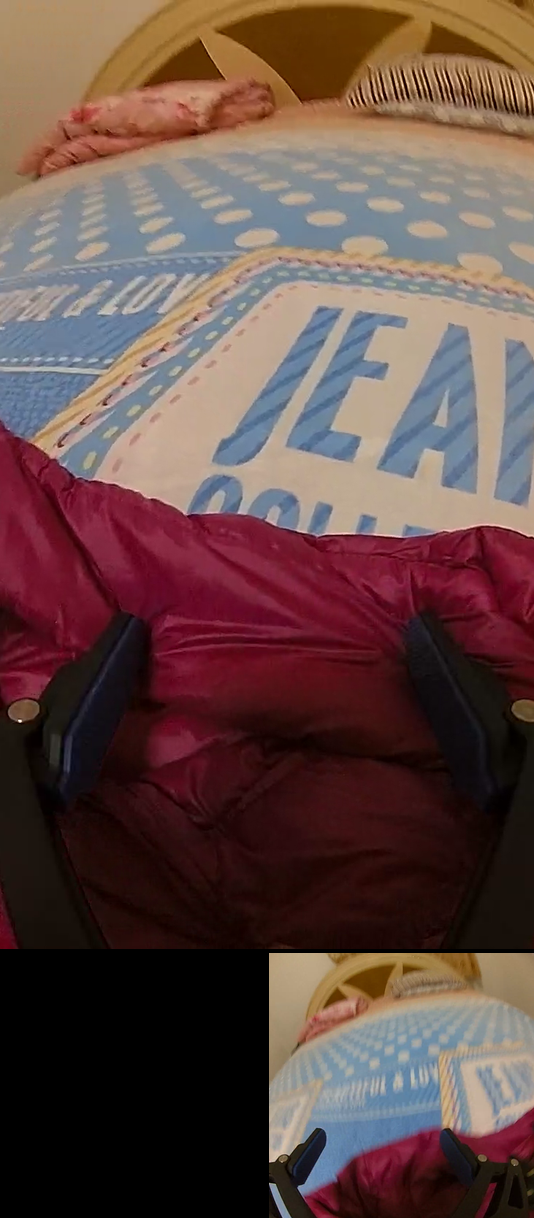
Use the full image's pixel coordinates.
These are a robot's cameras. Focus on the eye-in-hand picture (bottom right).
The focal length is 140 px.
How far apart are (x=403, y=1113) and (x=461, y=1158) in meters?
0.12

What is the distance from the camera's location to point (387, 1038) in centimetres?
36.2

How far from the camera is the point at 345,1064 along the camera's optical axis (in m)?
0.32

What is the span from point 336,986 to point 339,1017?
0.59 m

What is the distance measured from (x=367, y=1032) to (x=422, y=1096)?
1.118 ft

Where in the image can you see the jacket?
(403,1178)

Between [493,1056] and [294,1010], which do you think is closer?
[493,1056]

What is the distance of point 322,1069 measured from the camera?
13.17 inches

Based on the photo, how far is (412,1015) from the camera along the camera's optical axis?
46.8 centimetres

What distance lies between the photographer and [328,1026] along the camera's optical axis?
0.70m

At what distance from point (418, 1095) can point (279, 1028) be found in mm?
1904

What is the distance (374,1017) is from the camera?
1.885ft

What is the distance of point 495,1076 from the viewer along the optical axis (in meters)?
0.19

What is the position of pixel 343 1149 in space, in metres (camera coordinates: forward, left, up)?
(0.161, 0.079, -0.090)

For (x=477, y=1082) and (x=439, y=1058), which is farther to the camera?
(x=439, y=1058)

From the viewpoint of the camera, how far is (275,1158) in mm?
151

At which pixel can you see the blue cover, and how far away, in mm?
[363,1116], 197 mm

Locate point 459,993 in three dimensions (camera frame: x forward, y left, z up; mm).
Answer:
(682, -407, 598)

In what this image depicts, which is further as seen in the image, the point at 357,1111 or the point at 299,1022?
the point at 299,1022
